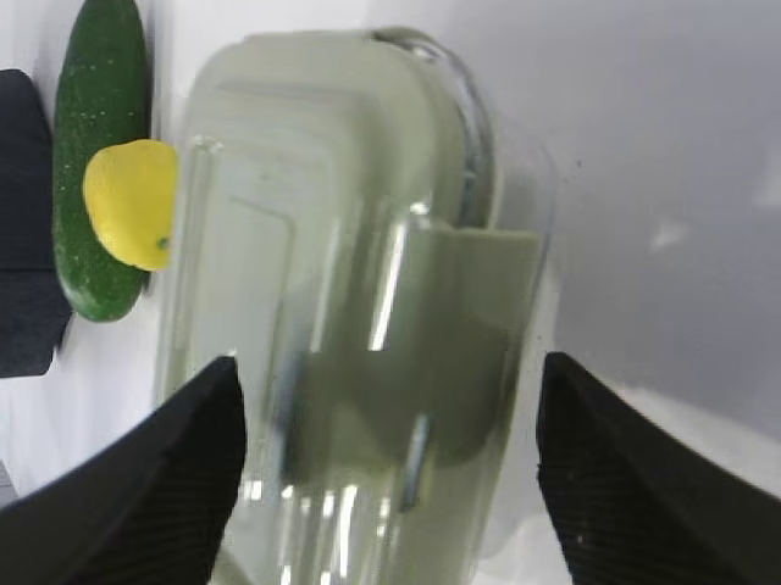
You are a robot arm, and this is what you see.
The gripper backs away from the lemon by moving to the right.
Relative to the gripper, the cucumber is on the left.
